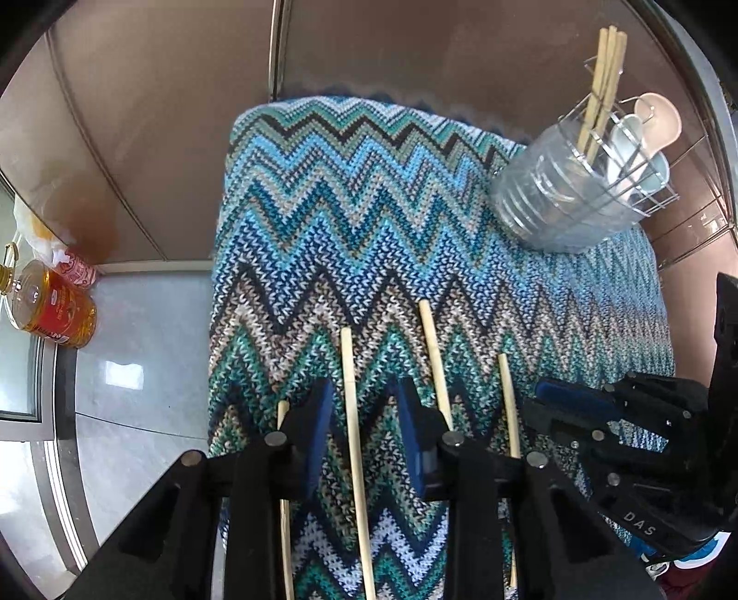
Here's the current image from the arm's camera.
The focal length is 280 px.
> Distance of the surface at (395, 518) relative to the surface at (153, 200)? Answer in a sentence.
Going straight from the surface at (153, 200) to the surface at (395, 518) covers 475 millimeters.
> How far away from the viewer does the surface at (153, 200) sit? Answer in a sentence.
In camera coordinates, the surface at (153, 200) has a depth of 314 millimeters.
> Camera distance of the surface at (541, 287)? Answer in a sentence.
Judging by eye, the surface at (541, 287) is 194 millimeters from the camera.
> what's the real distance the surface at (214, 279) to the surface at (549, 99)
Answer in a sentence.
The segment joining the surface at (214, 279) and the surface at (549, 99) has a length of 352 millimeters.
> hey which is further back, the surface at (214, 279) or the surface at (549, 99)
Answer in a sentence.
Ranking the surface at (214, 279) and the surface at (549, 99) by depth, the farther comes out as the surface at (549, 99).
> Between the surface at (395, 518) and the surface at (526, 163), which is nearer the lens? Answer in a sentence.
Looking at the surface at (526, 163) and the surface at (395, 518), the camera sits closer to the surface at (395, 518).
